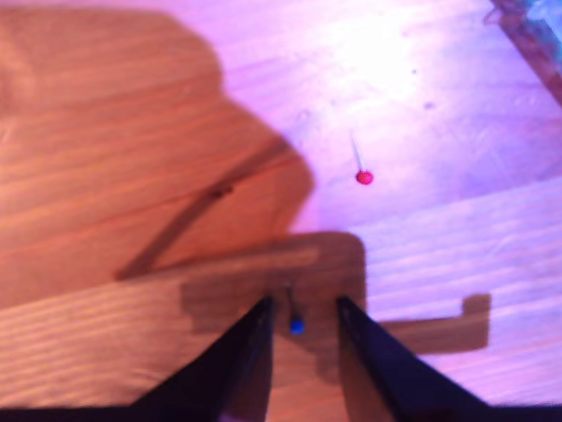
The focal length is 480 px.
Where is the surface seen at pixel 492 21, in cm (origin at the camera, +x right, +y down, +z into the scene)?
(5.1, -4.6, 11.5)

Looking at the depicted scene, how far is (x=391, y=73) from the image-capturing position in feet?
0.384

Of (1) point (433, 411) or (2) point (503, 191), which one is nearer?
(1) point (433, 411)

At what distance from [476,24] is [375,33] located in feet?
0.082

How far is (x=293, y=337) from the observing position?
135 mm

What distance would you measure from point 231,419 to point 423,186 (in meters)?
0.075

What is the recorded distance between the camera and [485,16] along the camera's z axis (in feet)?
0.377

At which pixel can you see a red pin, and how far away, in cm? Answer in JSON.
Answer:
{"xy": [364, 175], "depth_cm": 12.3}

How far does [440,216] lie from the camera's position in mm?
128

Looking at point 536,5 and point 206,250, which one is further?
point 206,250

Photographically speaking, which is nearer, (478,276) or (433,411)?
(433,411)

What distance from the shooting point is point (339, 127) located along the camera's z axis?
12.0 centimetres

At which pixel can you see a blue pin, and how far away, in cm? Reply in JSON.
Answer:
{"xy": [296, 323], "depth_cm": 13.2}

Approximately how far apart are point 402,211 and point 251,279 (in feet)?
0.146

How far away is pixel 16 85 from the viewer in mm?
112

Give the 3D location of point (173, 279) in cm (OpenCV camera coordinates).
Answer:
(-2.9, 1.8, 12.8)

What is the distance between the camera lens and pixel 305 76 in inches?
4.57

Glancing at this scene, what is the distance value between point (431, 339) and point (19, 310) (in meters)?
0.113

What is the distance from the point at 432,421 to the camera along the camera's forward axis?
2.52 inches
